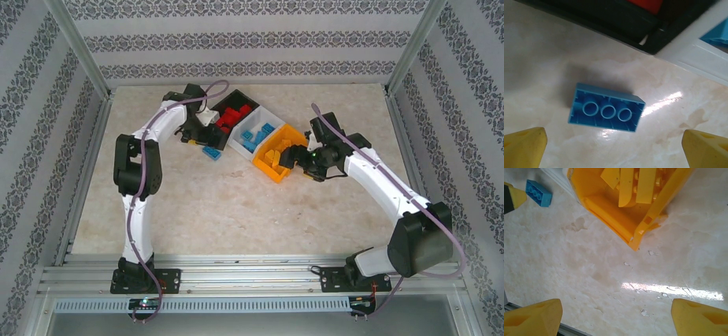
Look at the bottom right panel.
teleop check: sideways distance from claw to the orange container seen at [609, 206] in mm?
left by 11
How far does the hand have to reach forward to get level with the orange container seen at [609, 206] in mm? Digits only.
154
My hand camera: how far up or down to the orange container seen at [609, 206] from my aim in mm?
up by 45
